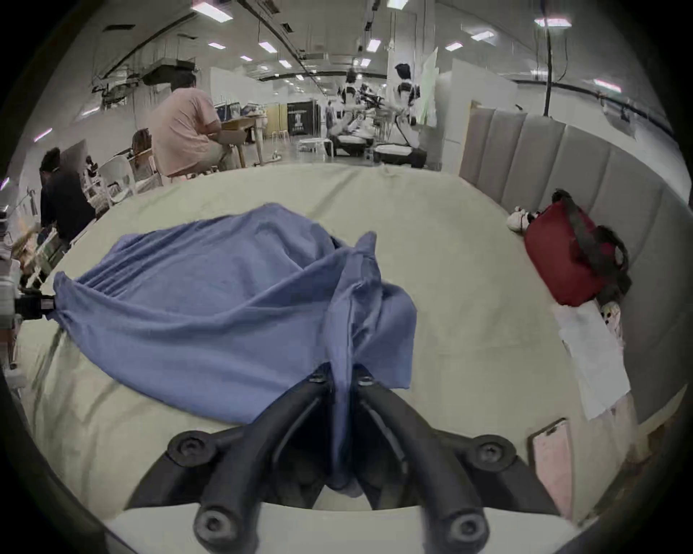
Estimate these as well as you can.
<question>From this vantage point, how far off is the surface at (215, 369) (cm)? Digits only.</question>
<answer>14.4</answer>
<question>From this vantage point, how far off is the surface at (501, 261) (cm)? Digits only.</question>
<answer>32.0</answer>
<question>From this vantage point, how far off is the surface at (350, 144) (cm)? Digits only.</question>
<answer>291.1</answer>
<question>From this vantage point, how far off is the surface at (192, 193) (cm)? Digits only.</question>
<answer>54.7</answer>
